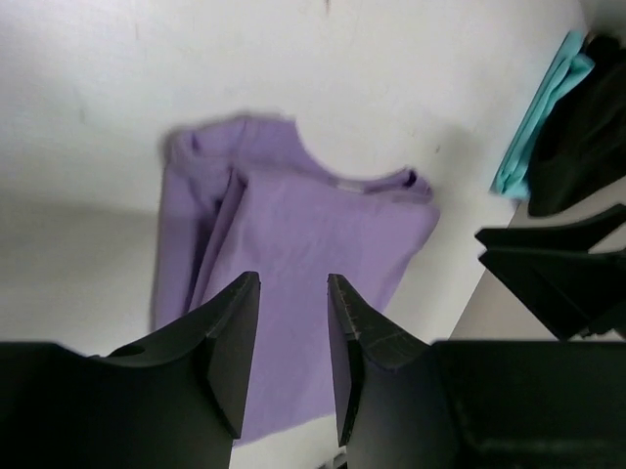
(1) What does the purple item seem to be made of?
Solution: Soft fabric
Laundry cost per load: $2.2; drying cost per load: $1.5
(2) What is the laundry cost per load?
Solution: The laundry cost is $2.2 per load.
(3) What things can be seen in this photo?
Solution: A purple garment on a pale surface, folded teal and black cloth at the right, and black gripper fingers.
(4) Need depth of the point at <98, 322> from the camera. [inches]
Solution: 7.9 inches
(5) Distance to the point at <199, 28> exceeds distance to the point at <529, 405> by how much in inches?
Solution: 5.4 inches
(6) How far off is the shirt at <293, 244> from whoever took this picture in inches?
Solution: 10.0 inches
(7) does the camera sit more than 30 inches from the point at <540, 105>
True or false?
Solution: false
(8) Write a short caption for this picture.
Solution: Robot gripper above a piece of laundry
